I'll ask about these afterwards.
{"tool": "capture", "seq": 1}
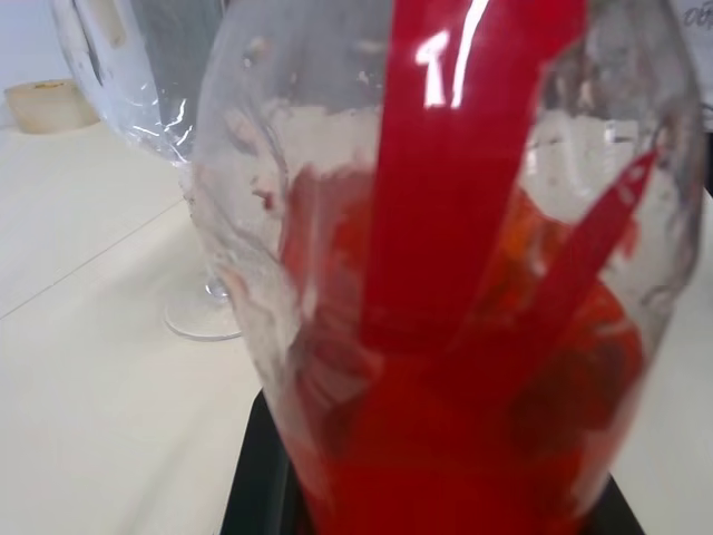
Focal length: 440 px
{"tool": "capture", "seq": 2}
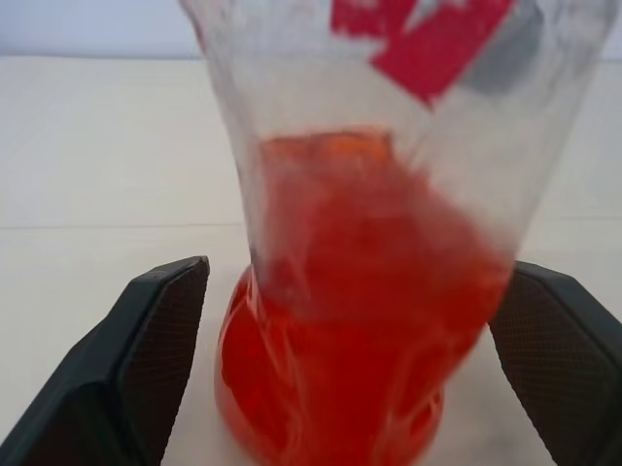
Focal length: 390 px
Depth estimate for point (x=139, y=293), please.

2.8 in.

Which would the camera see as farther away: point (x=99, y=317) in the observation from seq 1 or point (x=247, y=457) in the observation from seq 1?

Point (x=99, y=317) in the observation from seq 1.

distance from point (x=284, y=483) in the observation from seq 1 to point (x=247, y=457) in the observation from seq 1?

0.3 in.

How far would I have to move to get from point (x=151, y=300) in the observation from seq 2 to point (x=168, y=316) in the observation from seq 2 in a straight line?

0.2 in.

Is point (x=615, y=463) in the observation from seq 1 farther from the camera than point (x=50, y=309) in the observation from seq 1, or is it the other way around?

Point (x=50, y=309) in the observation from seq 1.

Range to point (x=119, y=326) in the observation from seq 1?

9.4 in.

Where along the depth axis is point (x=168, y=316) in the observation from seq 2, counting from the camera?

2.9 in.

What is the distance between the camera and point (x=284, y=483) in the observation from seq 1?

2.4 in.

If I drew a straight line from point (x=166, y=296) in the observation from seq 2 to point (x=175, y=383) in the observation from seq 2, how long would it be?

0.7 in.

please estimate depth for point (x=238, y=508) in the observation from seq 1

2.4 in.

